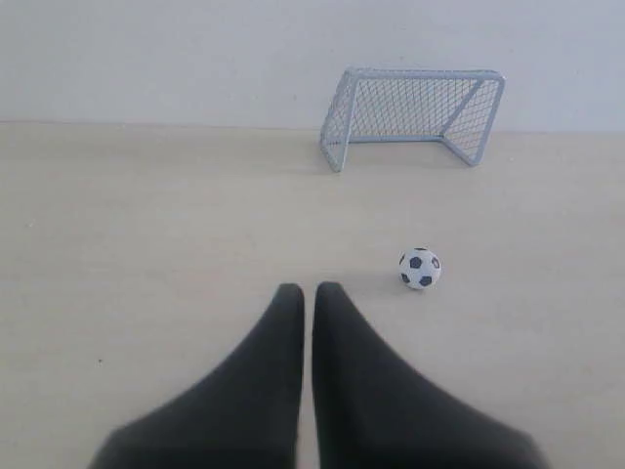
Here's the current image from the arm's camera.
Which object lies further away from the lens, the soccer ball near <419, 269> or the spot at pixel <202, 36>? The spot at pixel <202, 36> is farther.
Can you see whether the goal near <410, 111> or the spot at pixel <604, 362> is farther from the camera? The goal near <410, 111>, it's more distant.
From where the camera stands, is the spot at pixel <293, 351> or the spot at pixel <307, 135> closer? Pretty sure it's the spot at pixel <293, 351>.
